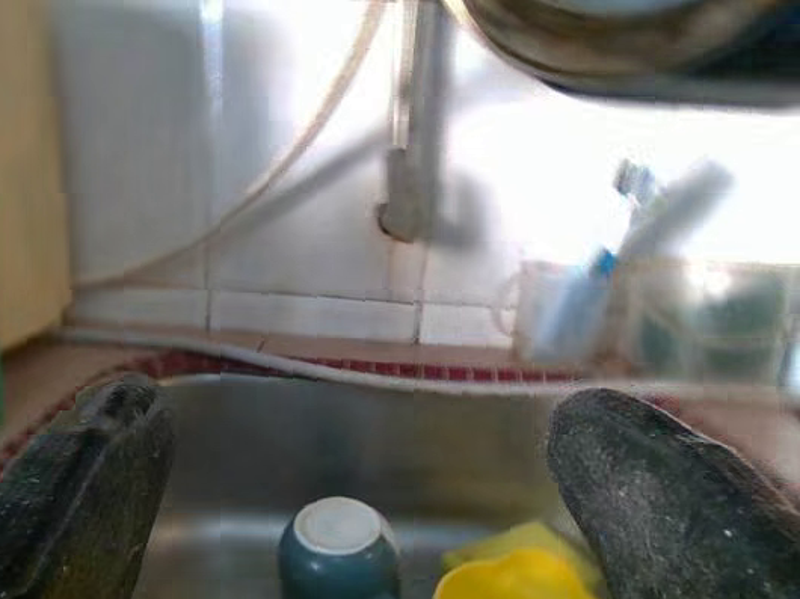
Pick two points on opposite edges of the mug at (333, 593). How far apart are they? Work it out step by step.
Real size ≈ 7.3 cm
Endpoints: (282, 598), (398, 589)
Size in pixels = √((398 − 282)² + (598 − 589)²) = 116 px
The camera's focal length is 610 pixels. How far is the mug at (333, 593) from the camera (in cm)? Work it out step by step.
Distance = focal length × real size / size in pixels = 610 × 7.3 / 116 = 38.4 cm
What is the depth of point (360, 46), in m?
0.47
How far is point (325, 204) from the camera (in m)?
0.52
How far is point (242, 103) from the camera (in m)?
0.50
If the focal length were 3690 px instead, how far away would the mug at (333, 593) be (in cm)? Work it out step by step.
Distance = focal length × real size / size in pixels = 3690 × 7.3 / 116 = 232.2 cm
